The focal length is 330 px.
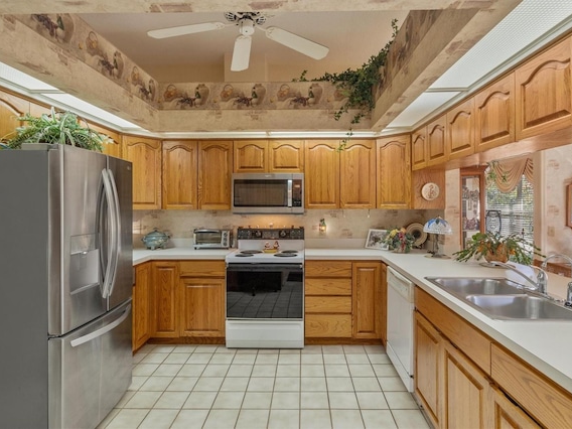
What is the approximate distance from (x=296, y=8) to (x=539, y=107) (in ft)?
3.89

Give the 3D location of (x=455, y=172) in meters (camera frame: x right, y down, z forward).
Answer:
(1.72, -0.42, 3.24)

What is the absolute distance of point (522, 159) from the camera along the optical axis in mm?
3814

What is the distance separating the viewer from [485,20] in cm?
130

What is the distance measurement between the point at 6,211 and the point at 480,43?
97.2 inches

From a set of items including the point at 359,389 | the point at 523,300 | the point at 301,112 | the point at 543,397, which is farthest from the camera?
the point at 301,112

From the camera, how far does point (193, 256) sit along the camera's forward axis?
3259mm

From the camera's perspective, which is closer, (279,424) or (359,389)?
(279,424)

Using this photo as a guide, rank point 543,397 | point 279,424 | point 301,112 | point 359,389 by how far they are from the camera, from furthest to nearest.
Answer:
point 301,112 → point 359,389 → point 279,424 → point 543,397

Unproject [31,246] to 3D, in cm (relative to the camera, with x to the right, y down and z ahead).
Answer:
(-129, 16, 171)

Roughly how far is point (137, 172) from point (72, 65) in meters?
1.50

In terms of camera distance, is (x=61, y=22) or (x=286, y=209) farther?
(x=286, y=209)

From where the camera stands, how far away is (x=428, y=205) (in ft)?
10.8

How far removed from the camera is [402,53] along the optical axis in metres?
2.15

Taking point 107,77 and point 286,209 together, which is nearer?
point 107,77

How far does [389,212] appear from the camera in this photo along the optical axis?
375 centimetres

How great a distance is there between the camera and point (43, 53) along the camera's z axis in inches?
72.6

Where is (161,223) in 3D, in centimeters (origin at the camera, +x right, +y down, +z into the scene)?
(-146, 10, 388)

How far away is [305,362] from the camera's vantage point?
2859mm

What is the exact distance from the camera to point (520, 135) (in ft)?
5.26

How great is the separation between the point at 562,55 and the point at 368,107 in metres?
1.84

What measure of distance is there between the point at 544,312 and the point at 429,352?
0.64 meters

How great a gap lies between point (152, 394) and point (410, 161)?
307cm
